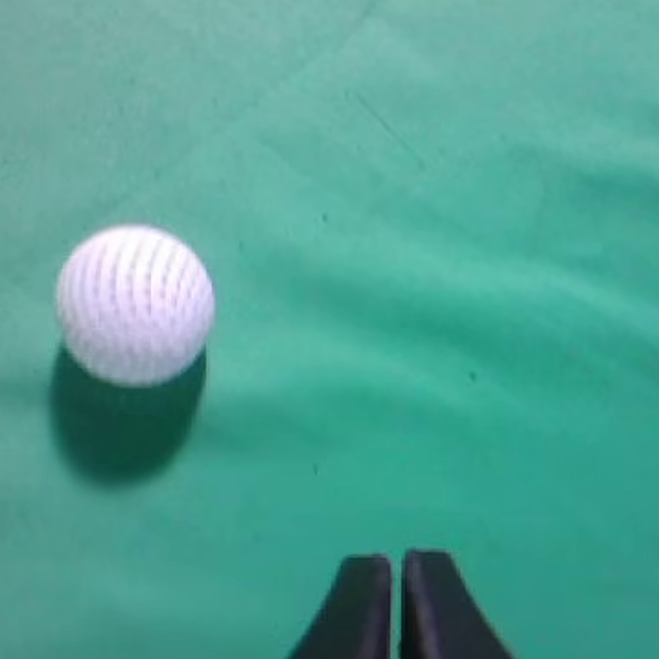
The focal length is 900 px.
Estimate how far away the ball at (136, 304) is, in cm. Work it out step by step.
Physical span ≈ 4.0 cm
Edge pixels: (136, 227), (136, 385)
Span in pixels = 385 - 227 = 158 px
Distance = focal length × physical span / span in pixels = 900 × 4.0 / 158 = 22.8 cm
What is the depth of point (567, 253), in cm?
27.3
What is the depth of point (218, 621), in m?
0.248
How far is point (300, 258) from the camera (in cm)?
26.5
